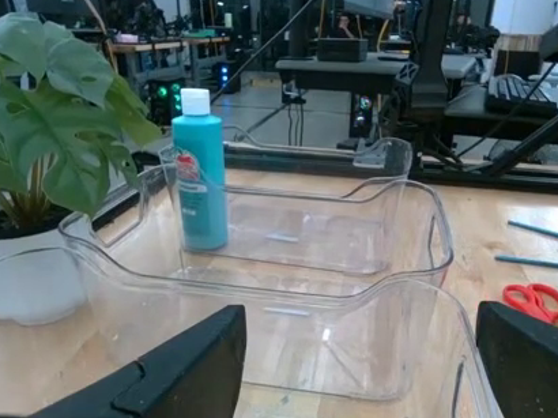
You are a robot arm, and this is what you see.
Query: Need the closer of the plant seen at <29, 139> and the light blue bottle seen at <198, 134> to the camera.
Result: the plant
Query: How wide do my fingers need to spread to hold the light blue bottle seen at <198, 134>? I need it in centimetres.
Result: approx. 4.8 centimetres
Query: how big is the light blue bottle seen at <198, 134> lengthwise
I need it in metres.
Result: approx. 0.165 metres
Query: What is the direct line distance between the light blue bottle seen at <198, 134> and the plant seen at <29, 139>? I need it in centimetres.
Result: approx. 18.1 centimetres
